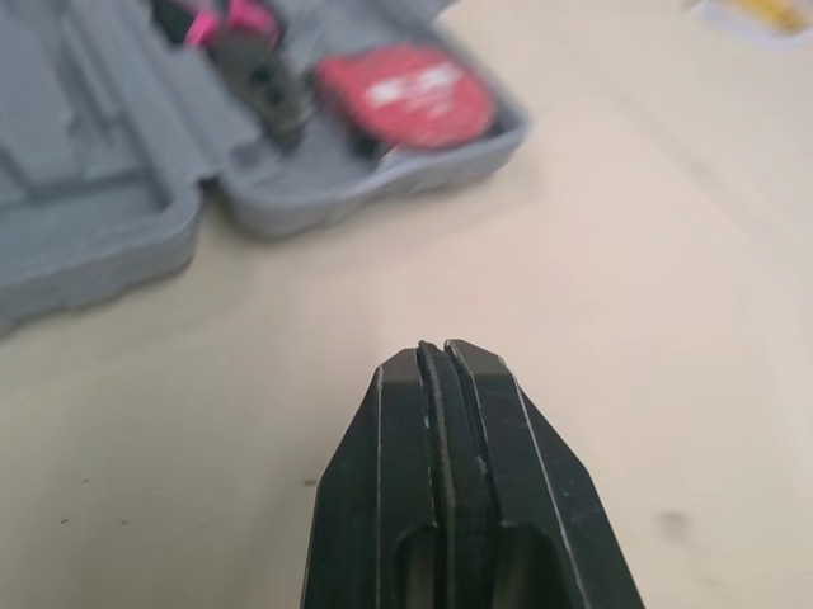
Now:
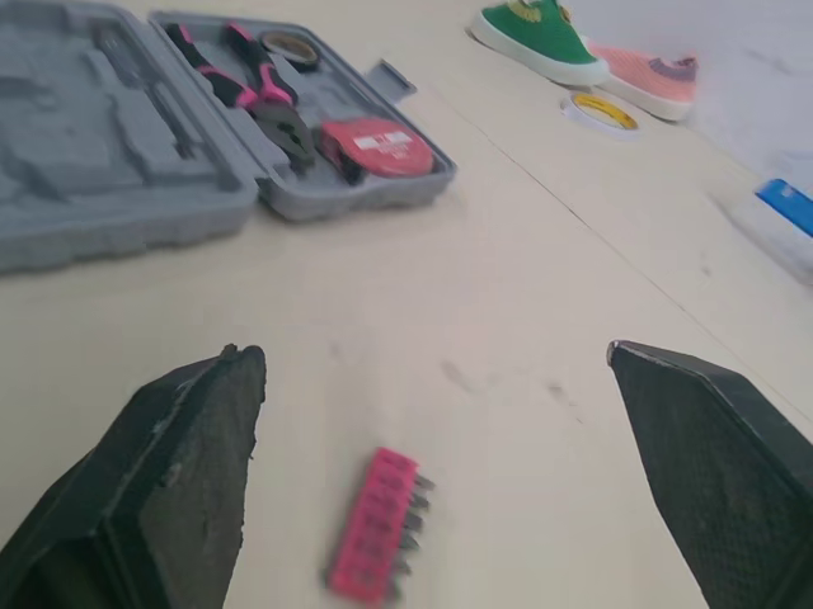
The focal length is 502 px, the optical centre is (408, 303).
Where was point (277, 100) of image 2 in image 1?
[248, 30]
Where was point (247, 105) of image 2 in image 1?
[204, 40]
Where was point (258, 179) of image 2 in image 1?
[203, 182]
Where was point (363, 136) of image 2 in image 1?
[381, 82]
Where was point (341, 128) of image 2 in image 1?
[347, 71]
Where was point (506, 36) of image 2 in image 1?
out of view
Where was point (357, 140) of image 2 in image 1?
[370, 90]
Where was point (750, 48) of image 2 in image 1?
out of view
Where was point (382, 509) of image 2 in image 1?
out of view
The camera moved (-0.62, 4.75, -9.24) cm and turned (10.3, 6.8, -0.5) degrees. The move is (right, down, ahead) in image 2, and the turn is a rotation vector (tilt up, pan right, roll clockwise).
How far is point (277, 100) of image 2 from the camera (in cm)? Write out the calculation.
In image 1: (248, 30)
Lens distortion: small
With the camera's turn undone = (248, 30) rotated by (-10.3, -6.8, 0.5) degrees = (197, 127)
Parallax in x = 197 - 277 = -80 px
Pixels from centre = 197 - 408 = -211 px
Depth = (focal length * move right - pixels from centre * move ahead) / parallax = (502 * (-0.62) - (-211) * (-9.24)) / (-80) = (-311.24 - 1949.64) / (-80) = -2260.88 / (-80) = 28.3 cm
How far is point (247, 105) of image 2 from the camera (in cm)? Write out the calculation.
In image 1: (204, 40)
Lens distortion: small
With the camera's turn undone = (204, 40) rotated by (-10.3, -6.8, 0.5) degrees = (151, 134)
Parallax in x = 151 - 247 = -96 px
Pixels from centre = 151 - 408 = -257 px
Depth = (focal length * move right - pixels from centre * move ahead) / parallax = (502 * (-0.62) - (-257) * (-9.24)) / (-96) = (-311.24 - 2374.68) / (-96) = -2685.92 / (-96) = 28.0 cm
